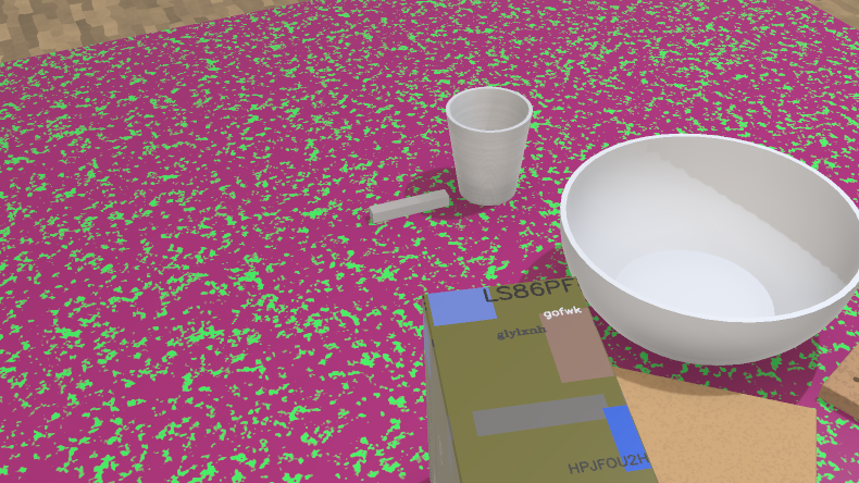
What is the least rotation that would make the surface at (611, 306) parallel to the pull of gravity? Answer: 11 deg
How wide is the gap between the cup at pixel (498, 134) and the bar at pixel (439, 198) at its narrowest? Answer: 1.3 cm
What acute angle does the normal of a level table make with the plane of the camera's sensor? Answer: 40 deg
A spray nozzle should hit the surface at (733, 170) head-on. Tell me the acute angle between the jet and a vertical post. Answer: 76 deg
